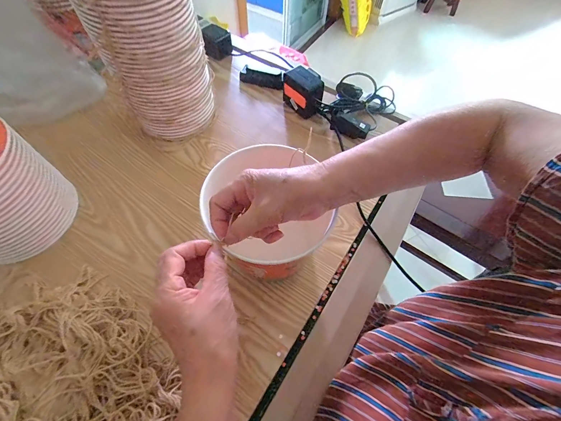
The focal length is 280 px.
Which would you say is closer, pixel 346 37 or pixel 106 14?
pixel 106 14

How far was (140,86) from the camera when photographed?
0.443 m

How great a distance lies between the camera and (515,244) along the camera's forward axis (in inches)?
10.81

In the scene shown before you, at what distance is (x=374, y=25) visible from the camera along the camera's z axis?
2.274 m

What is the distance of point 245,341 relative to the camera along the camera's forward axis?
0.372 meters

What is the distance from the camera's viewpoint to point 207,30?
664 mm

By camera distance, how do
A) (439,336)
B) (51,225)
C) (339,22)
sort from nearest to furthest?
1. (439,336)
2. (51,225)
3. (339,22)

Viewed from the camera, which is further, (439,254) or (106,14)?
(439,254)

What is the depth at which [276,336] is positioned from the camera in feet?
1.235

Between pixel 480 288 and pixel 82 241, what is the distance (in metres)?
0.544

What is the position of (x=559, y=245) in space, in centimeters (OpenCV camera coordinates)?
(23.6, 3.0, 23.3)

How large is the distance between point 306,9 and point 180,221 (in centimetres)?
219.4

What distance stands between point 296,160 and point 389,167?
0.398 ft

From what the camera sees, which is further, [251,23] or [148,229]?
[251,23]

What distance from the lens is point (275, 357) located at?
363 millimetres

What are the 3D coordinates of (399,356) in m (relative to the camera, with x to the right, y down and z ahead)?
(0.129, 0.157, 0.297)

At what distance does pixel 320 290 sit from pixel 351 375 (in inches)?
4.47

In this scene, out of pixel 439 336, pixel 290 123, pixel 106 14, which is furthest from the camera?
pixel 290 123

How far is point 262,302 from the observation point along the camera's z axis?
0.398 metres

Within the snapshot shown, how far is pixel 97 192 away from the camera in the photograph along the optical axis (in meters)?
0.478

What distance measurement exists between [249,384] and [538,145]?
401mm

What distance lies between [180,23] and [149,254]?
0.352 m

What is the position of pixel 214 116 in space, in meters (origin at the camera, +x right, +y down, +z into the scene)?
(-0.138, -0.195, 0.574)
